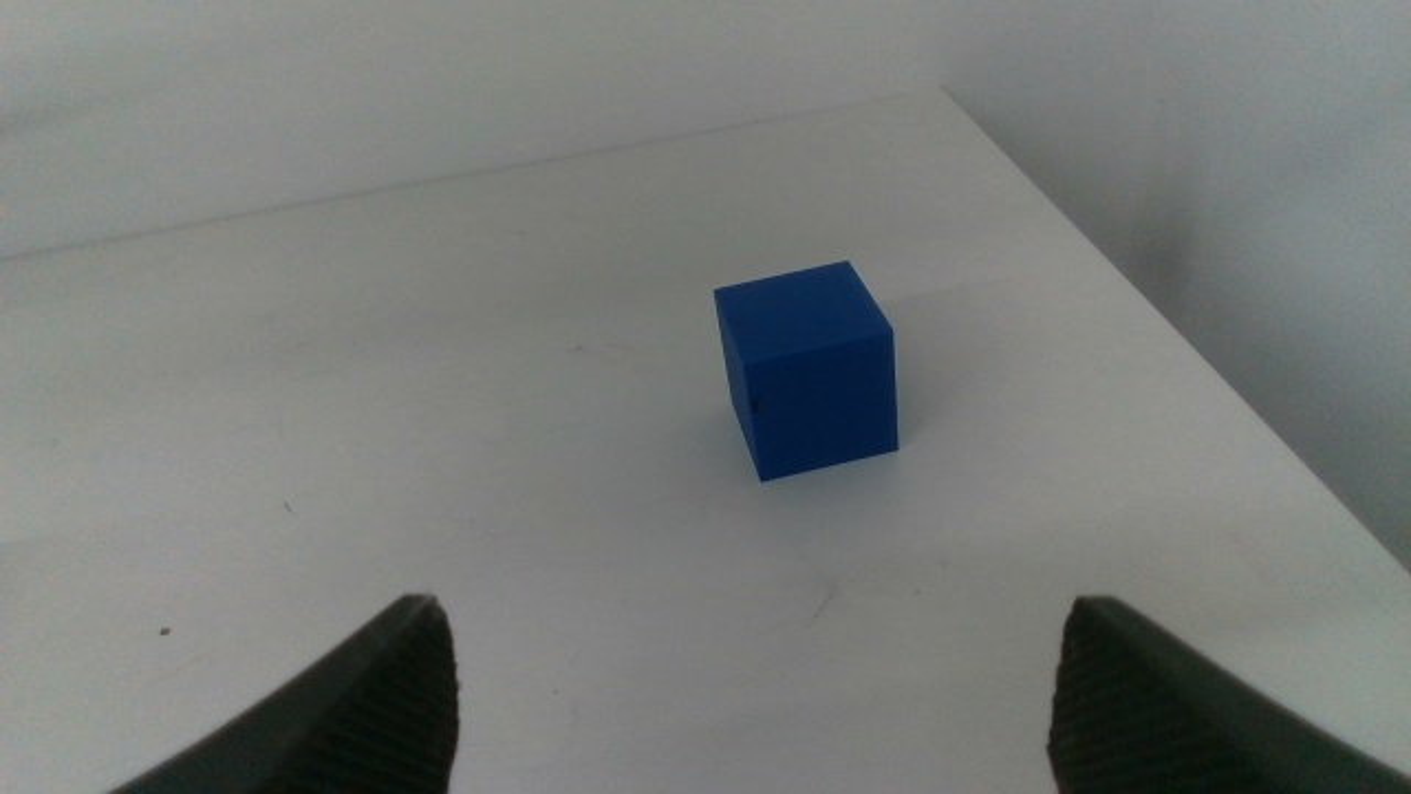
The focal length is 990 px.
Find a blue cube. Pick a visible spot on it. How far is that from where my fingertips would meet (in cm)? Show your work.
Where the fingertips would meet: pixel (752, 671), depth ≈ 11.9 cm
Blue cube: pixel (805, 329), depth ≈ 32.8 cm
Ahead = object depth - fingertip depth = 32.8 - 11.9 = 20.9 cm
Right of the fingertips ≈ 3.1 cm
Down from the fingertips ≈ -5.6 cm
Total distance = √(ahead² + right² + down²) = √(20.9² + 3.1² + (-5.6)²) = 21.9 cm
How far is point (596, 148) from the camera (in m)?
0.624
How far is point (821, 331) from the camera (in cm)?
32.5
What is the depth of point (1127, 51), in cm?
61.9
